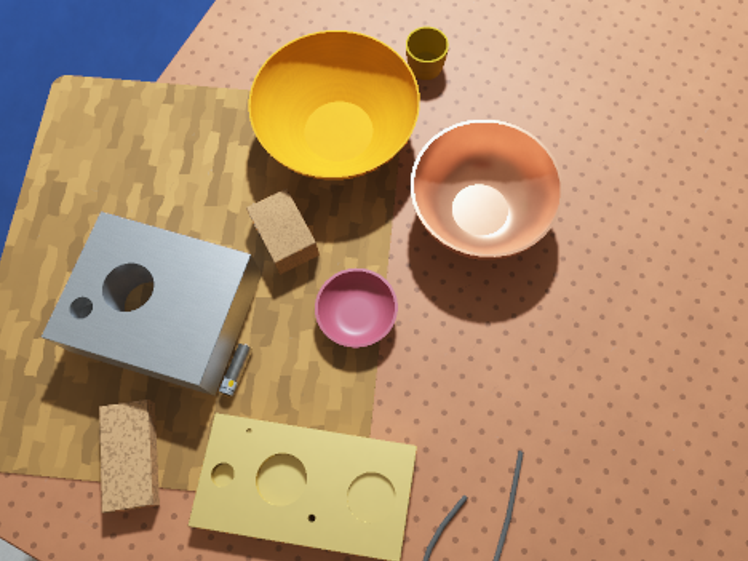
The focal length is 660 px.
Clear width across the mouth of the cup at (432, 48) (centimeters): 4.3
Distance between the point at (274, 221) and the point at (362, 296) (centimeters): 11.5
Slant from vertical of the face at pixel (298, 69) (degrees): 40
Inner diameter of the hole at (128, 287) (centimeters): 4.8
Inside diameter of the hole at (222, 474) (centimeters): 2.2
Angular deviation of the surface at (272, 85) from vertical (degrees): 35
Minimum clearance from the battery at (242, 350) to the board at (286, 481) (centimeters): 1.9
